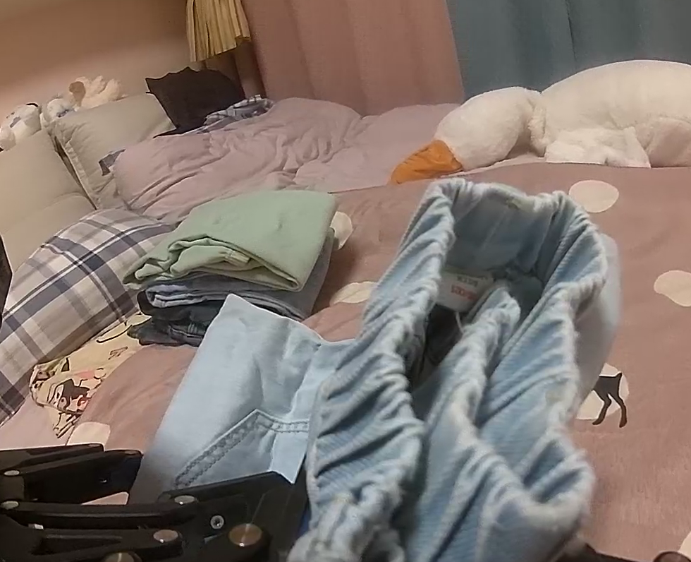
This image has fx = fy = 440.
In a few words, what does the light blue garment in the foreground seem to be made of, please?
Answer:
Light blue denim fabric
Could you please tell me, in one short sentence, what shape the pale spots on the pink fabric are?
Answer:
The pale spots are roughly round.
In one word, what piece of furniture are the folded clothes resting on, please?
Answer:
Bed
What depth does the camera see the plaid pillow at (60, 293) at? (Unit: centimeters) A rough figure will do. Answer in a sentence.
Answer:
It's about 65 cm away.
